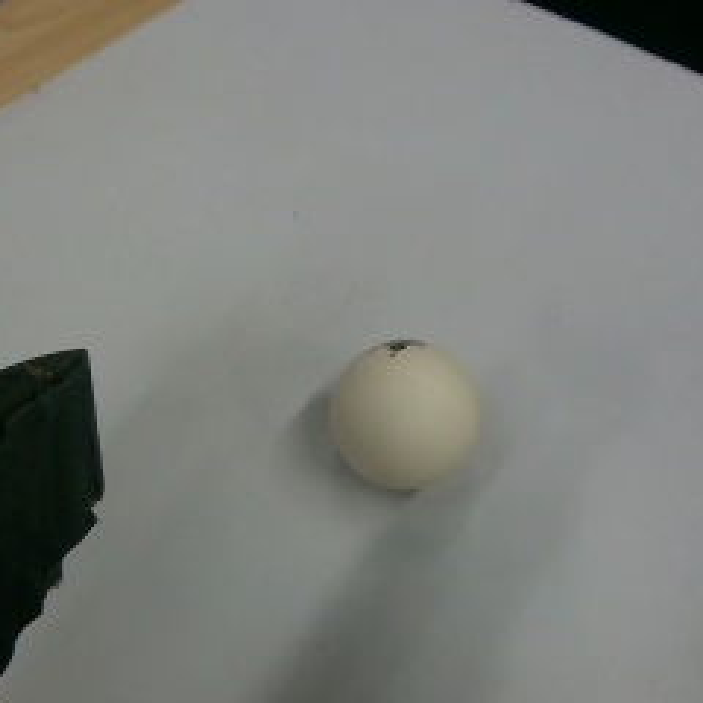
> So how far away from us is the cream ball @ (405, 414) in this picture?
15.5 cm
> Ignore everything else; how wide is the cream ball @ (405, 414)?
4.0 cm
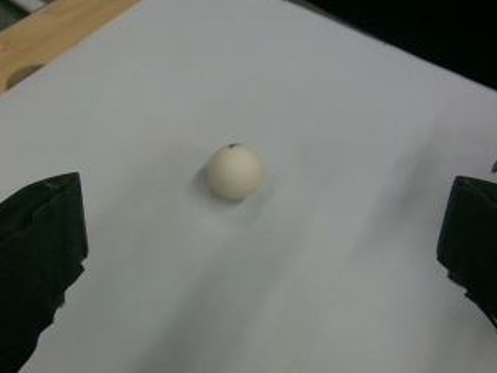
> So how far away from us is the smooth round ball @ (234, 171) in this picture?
24.5 cm
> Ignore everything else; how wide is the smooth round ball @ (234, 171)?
4.2 cm
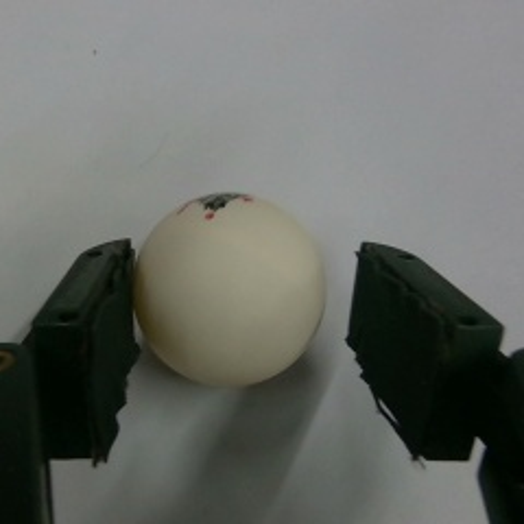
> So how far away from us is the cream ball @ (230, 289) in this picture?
8.2 cm
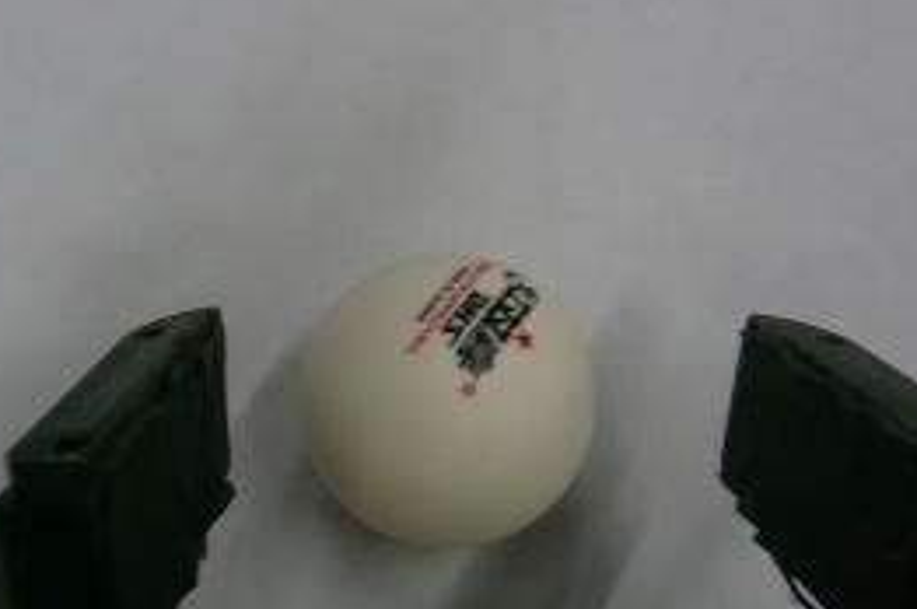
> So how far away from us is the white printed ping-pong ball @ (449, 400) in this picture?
8.9 cm
